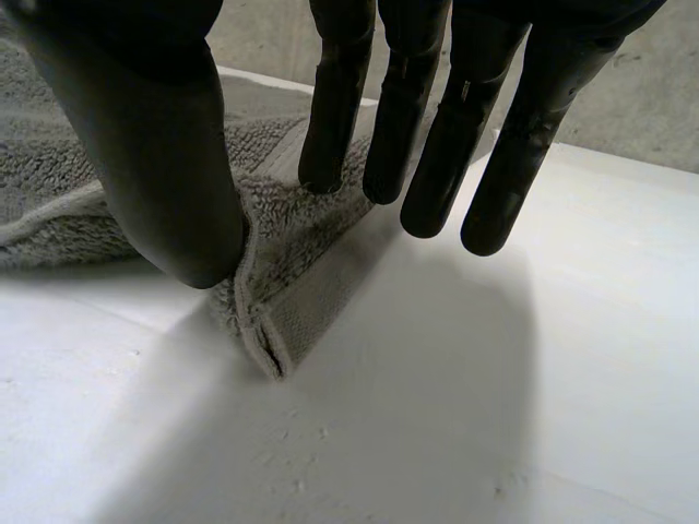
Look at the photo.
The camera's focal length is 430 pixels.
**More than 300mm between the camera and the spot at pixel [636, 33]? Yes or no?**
yes

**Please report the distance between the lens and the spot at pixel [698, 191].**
412mm or so.

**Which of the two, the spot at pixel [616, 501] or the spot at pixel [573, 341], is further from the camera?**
The spot at pixel [573, 341] is more distant.

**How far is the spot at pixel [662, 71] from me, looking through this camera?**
Roughly 494mm from the viewpoint.

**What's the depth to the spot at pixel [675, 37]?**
The camera is 479mm from the spot at pixel [675, 37].

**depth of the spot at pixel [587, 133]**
About 543mm from the camera.

